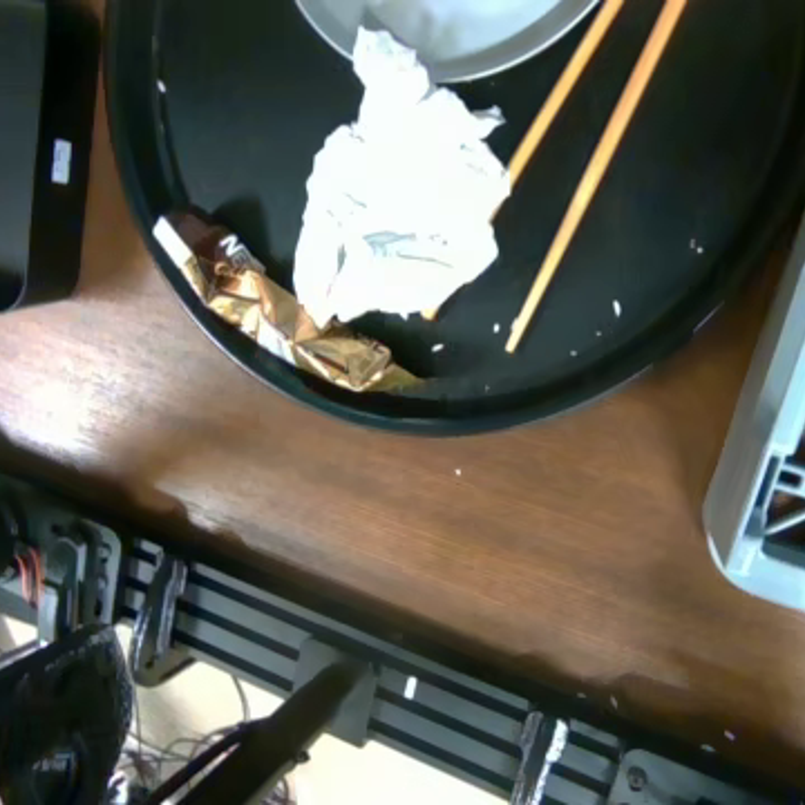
Input: Is the gold foil wrapper located at (347, 358) further left than the gripper is?
(1) No
(2) Yes
Output: 2
Input: What's the remaining forward stroke to the gold foil wrapper located at (347, 358)?
(1) 37.3 centimetres
(2) 25.9 centimetres
Output: 2
